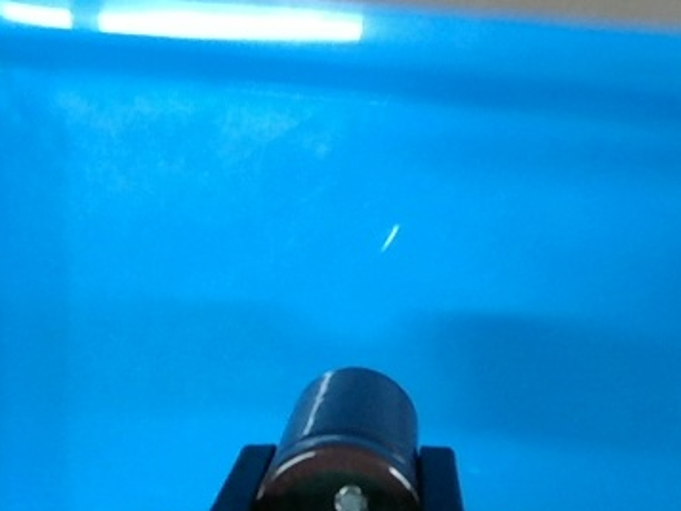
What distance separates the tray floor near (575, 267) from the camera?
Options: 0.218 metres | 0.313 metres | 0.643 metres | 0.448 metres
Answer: 0.218 metres
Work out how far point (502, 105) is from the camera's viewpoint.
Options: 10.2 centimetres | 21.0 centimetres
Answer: 21.0 centimetres
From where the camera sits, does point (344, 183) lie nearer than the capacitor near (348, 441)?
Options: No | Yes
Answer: No
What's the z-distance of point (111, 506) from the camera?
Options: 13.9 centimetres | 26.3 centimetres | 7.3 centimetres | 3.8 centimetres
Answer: 26.3 centimetres
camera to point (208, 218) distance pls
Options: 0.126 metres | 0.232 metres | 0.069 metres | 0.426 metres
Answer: 0.232 metres
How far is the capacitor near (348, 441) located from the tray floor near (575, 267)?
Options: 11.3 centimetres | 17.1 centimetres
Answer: 11.3 centimetres
